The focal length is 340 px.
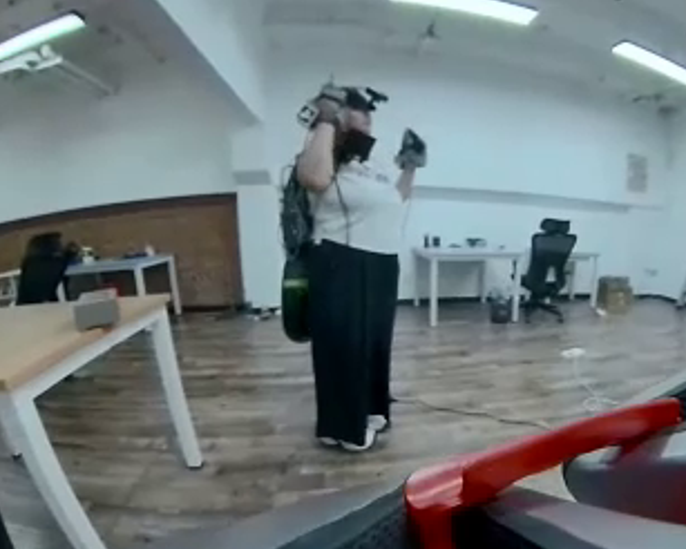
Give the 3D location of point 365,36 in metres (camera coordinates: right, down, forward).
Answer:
(0.134, -2.652, 3.435)

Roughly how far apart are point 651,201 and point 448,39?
12.293 feet

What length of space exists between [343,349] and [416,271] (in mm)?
2986

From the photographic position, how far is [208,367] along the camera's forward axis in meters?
2.56

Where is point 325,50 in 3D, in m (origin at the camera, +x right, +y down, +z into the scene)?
(-0.305, -2.604, 3.678)

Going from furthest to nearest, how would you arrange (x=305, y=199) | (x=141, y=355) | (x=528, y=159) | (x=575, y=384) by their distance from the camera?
(x=528, y=159), (x=141, y=355), (x=575, y=384), (x=305, y=199)

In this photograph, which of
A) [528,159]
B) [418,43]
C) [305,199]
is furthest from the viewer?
[528,159]

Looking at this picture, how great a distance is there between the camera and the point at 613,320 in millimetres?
3028

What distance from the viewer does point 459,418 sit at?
5.220 ft

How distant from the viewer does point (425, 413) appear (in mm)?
1682

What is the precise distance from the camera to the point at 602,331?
2.69m

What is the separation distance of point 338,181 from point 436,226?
3018 millimetres

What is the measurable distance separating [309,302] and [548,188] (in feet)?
12.74

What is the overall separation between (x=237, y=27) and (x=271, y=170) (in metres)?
1.56

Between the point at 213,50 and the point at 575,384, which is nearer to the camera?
the point at 575,384

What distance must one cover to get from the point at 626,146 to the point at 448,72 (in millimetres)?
2764

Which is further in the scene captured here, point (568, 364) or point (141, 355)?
point (141, 355)

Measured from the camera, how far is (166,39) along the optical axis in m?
1.84

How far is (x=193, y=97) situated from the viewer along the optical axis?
382.4cm

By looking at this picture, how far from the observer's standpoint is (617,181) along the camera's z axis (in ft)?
12.16

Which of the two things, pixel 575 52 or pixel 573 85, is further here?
pixel 573 85

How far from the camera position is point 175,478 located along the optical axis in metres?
1.30

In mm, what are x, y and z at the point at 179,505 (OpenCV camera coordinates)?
(-679, 865, 1135)
